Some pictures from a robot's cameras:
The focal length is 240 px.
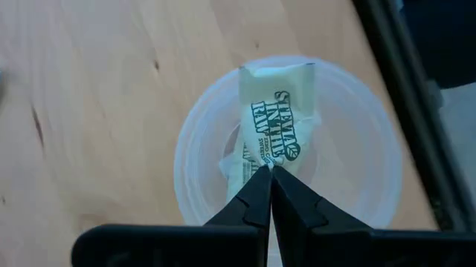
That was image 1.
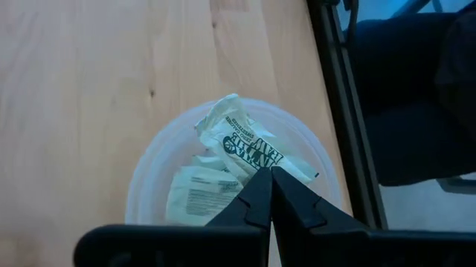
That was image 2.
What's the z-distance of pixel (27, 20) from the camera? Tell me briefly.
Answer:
About 15.7 cm.
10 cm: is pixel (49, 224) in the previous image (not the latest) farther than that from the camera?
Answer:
Yep.
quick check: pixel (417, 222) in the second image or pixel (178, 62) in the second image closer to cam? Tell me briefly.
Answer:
Looks like pixel (178, 62) in the second image.
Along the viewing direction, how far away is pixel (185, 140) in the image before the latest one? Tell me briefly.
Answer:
I'd say 16.6 cm.
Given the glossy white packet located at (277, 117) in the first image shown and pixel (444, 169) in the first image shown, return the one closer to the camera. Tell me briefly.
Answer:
The glossy white packet located at (277, 117) in the first image shown, it seems.
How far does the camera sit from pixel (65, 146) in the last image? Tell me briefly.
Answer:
About 14.8 cm from the camera.
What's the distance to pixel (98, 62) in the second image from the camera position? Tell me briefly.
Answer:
Maybe 16.4 cm.
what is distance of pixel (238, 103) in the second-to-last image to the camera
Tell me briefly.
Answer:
It's 16.8 cm away.
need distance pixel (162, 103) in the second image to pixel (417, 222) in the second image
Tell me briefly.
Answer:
137.0 cm or so.
